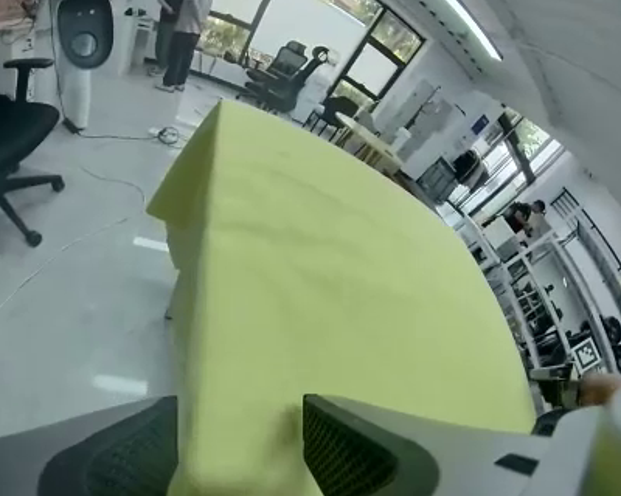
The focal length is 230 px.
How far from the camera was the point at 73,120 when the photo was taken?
134.2 cm

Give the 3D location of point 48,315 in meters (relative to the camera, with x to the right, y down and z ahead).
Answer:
(-1.136, 0.260, 0.621)

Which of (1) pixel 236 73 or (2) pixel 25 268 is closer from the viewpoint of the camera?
(2) pixel 25 268

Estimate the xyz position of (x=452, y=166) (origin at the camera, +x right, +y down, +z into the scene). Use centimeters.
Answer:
(424.1, -245.2, 691.4)

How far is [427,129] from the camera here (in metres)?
5.701

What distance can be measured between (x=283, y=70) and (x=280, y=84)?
1.640 metres

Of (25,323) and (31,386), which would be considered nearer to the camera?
(31,386)

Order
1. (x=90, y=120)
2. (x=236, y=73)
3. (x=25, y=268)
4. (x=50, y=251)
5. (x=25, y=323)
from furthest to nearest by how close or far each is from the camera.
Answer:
(x=236, y=73) > (x=90, y=120) > (x=50, y=251) > (x=25, y=268) > (x=25, y=323)

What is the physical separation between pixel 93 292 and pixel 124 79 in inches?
144.24

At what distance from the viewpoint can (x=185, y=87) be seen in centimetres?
330.8

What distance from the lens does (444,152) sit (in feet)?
21.016

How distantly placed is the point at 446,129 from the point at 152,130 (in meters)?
6.540

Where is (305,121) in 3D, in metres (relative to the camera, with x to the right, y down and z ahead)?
(-0.025, -2.771, 5.117)

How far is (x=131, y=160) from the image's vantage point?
1.551 meters

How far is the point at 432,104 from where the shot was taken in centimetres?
525.9

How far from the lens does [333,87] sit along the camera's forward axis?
543.8 centimetres

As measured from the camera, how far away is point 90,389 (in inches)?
22.75

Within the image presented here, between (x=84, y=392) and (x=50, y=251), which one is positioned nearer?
(x=84, y=392)

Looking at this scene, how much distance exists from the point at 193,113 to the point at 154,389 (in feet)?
10.472

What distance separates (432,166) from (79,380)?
7.818 metres

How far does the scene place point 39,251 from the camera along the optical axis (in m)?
0.734

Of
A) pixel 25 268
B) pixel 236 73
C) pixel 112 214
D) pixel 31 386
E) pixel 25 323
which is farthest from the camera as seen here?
pixel 236 73

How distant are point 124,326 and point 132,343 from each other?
0.311ft
